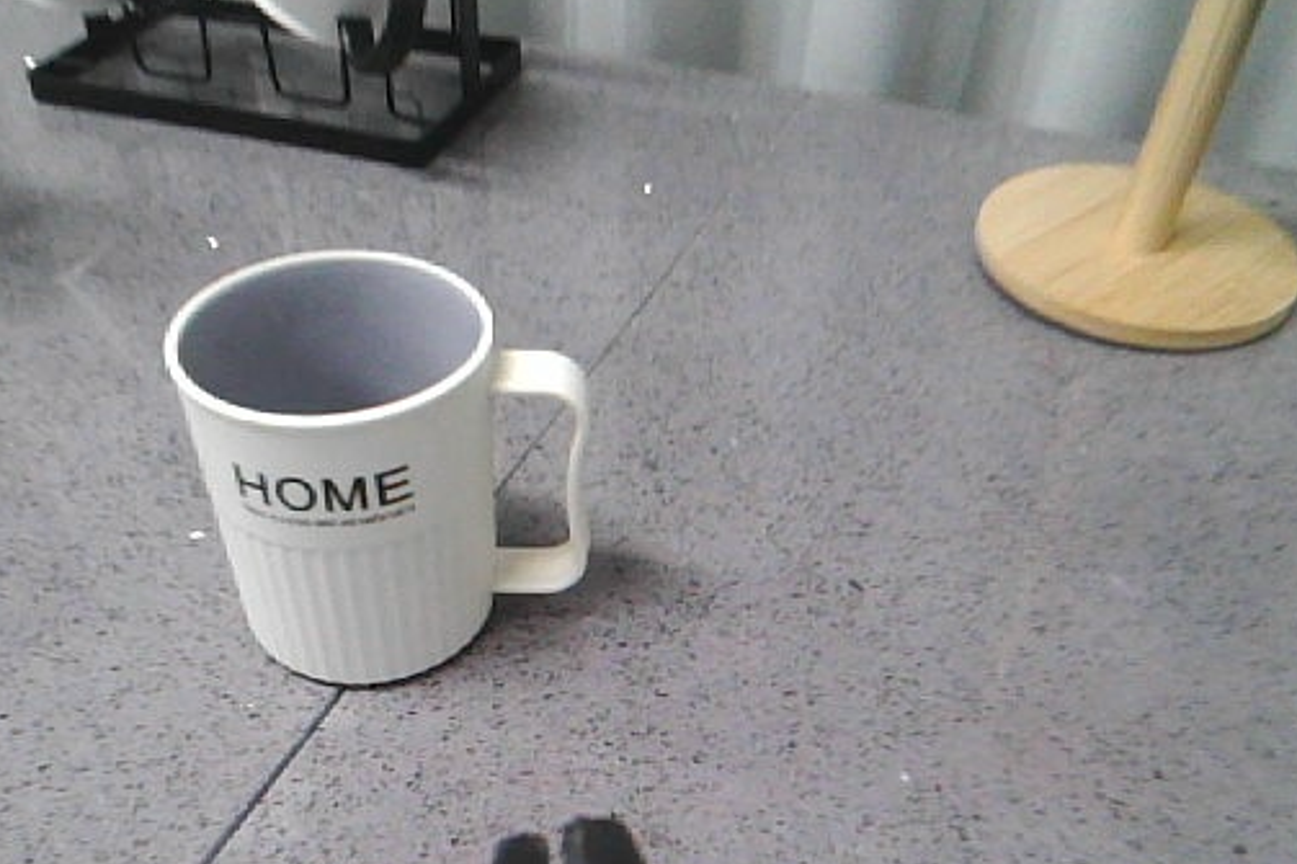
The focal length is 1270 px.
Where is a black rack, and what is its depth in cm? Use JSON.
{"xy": [192, 52], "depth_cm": 70.3}
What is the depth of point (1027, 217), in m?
0.54
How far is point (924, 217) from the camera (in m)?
0.57
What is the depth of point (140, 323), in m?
0.51
